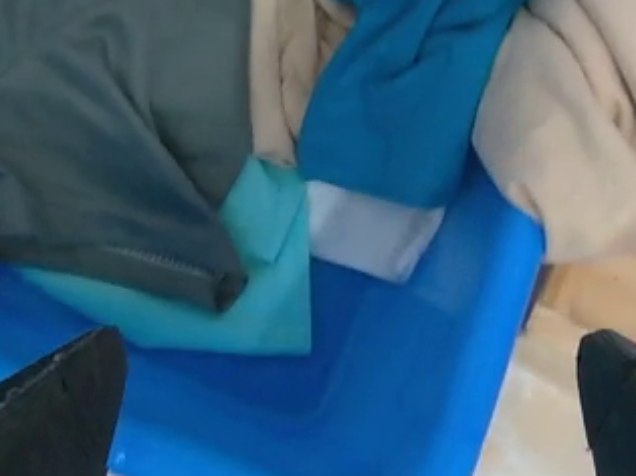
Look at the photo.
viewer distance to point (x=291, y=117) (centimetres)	35
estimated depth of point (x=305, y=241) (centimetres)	37
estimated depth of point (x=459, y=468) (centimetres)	24
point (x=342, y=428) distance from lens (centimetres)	32
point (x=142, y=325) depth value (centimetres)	35
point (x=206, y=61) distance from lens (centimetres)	34
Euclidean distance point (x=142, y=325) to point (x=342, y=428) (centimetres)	10
